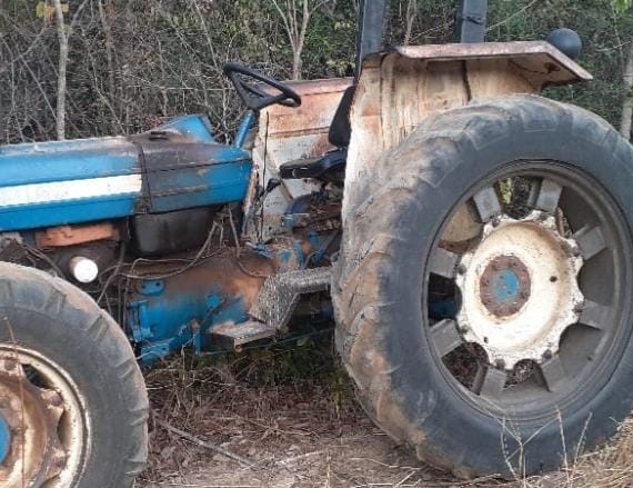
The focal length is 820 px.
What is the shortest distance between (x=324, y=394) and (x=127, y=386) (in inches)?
53.1

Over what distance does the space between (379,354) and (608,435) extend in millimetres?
939

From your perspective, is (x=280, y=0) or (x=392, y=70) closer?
(x=392, y=70)

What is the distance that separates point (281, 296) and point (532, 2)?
492cm

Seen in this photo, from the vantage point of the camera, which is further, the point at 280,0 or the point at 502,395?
the point at 280,0

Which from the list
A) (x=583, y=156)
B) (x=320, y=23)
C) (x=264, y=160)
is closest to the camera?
(x=583, y=156)

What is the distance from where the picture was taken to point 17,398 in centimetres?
216

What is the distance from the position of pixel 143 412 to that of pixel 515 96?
156 cm

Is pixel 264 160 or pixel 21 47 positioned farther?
pixel 21 47

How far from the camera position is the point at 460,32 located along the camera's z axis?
113 inches

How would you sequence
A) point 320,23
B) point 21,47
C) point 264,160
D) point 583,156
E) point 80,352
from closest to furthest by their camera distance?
point 80,352
point 583,156
point 264,160
point 21,47
point 320,23

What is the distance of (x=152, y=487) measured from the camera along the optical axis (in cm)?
272

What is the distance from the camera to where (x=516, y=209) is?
3327 mm

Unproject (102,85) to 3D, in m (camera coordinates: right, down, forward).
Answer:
(-1.55, -1.16, 5.86)

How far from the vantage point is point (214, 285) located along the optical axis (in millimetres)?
3088

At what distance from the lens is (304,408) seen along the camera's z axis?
332 centimetres

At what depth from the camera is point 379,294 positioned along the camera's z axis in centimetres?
241

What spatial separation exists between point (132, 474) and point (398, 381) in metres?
0.80

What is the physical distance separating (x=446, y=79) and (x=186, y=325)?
1305 millimetres

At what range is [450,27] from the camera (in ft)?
22.1

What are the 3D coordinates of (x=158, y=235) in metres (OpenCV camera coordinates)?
(-0.57, -0.03, 2.90)

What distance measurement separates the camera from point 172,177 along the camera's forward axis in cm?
290

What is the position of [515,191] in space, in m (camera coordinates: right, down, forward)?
(1.09, -0.29, 4.57)
